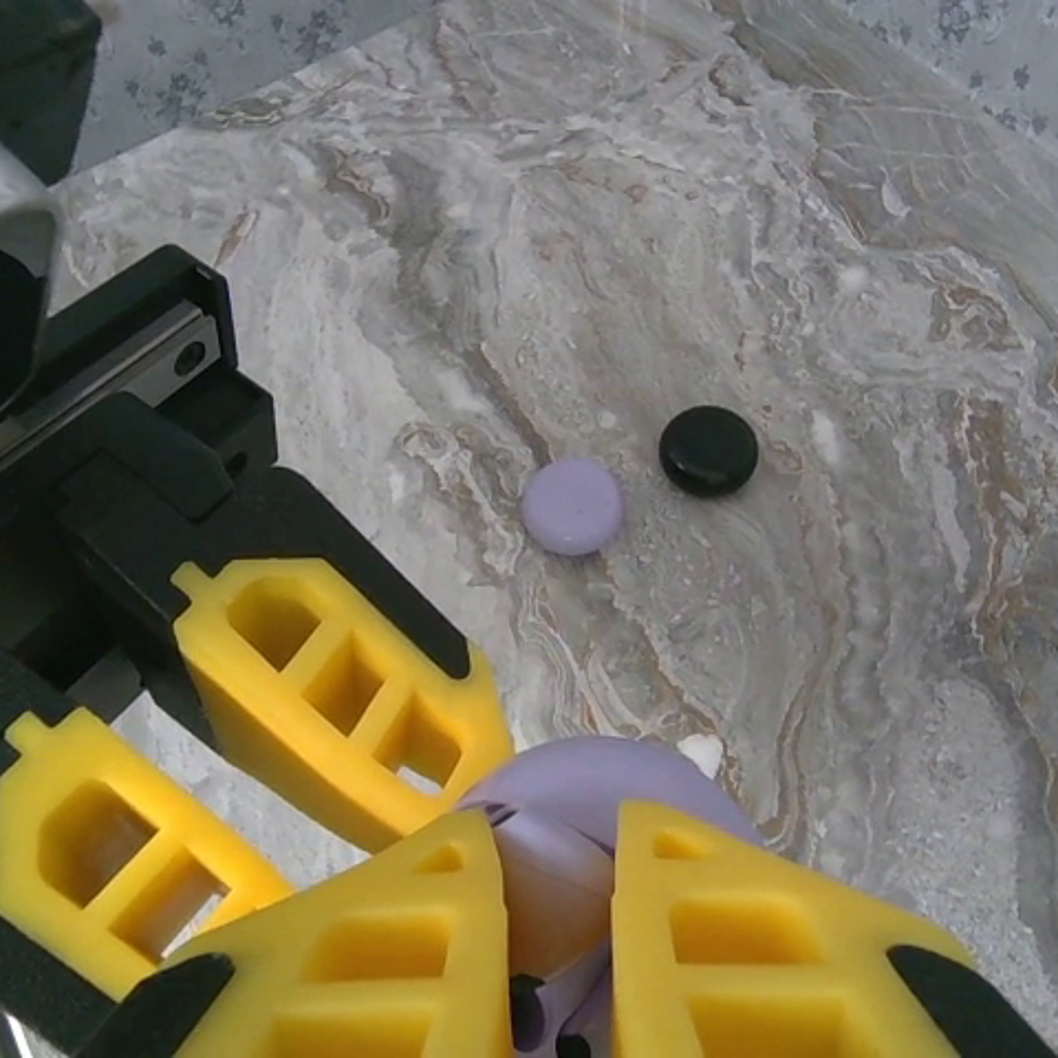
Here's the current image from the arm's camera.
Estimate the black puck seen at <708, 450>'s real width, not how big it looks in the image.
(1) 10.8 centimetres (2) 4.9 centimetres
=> 2
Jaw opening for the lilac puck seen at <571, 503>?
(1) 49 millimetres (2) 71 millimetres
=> 1
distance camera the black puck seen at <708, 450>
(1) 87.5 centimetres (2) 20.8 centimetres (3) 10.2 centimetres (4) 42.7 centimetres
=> 4
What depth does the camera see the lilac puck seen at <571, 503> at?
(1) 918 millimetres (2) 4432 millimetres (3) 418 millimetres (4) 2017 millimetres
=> 3
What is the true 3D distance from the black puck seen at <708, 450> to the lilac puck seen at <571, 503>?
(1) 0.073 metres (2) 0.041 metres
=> 1
